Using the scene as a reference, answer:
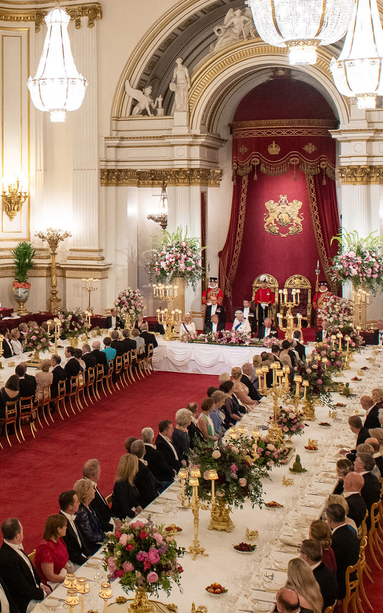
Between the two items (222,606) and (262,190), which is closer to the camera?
(222,606)

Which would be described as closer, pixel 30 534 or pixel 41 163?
pixel 30 534

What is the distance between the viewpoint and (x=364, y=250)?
685 inches

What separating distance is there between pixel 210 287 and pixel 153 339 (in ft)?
10.5

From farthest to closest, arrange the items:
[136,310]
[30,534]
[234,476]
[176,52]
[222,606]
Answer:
[176,52], [136,310], [30,534], [234,476], [222,606]

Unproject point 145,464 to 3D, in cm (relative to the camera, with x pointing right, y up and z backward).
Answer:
(-50, -170, -791)

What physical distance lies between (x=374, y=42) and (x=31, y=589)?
694 centimetres

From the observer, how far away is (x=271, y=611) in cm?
524

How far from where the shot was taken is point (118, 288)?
20.9 metres

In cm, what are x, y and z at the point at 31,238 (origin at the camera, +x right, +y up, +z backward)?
(-464, 197, -2114)

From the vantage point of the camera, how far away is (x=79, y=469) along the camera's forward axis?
1049cm

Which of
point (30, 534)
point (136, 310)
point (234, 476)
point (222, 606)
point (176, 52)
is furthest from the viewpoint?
point (176, 52)

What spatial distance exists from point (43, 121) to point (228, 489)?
654 inches

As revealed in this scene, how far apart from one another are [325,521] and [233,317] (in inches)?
611

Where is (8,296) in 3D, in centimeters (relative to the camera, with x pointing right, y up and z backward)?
(-521, 29, -2089)

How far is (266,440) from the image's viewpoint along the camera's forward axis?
25.4ft

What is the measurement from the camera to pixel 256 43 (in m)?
18.8

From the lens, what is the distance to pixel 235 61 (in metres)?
19.3

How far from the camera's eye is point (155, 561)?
495 centimetres

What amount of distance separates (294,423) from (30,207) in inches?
558

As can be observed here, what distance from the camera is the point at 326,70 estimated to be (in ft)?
59.9

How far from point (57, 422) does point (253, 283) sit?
10154 mm
